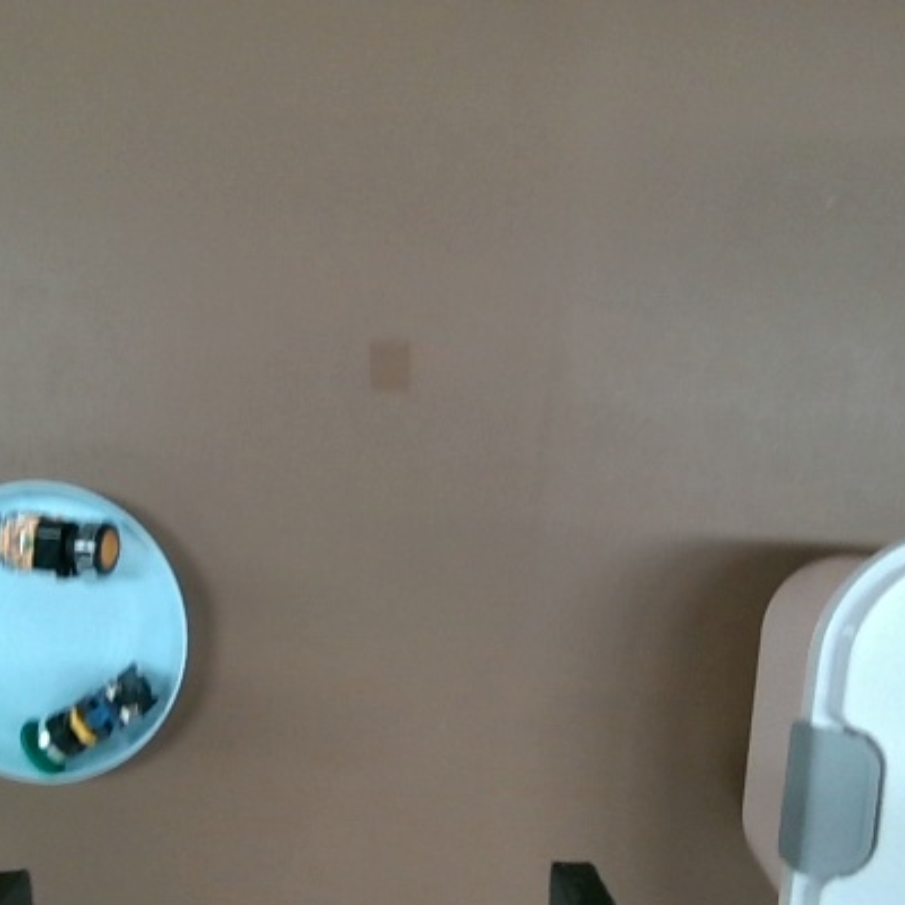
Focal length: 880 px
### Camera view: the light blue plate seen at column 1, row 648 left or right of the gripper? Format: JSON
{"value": "left"}

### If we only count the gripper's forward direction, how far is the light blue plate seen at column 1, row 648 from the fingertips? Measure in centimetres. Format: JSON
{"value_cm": 39.1}

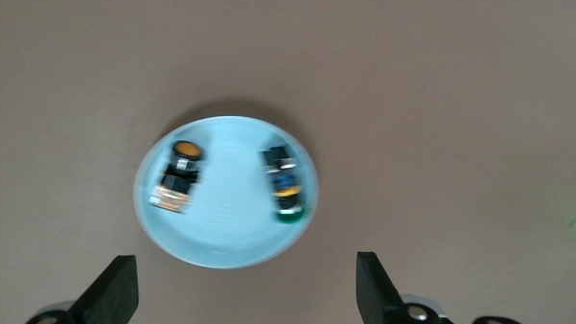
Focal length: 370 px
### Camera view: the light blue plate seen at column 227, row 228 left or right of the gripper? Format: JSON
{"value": "left"}

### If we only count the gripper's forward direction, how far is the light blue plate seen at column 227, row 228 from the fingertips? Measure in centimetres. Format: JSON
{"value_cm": 25.2}

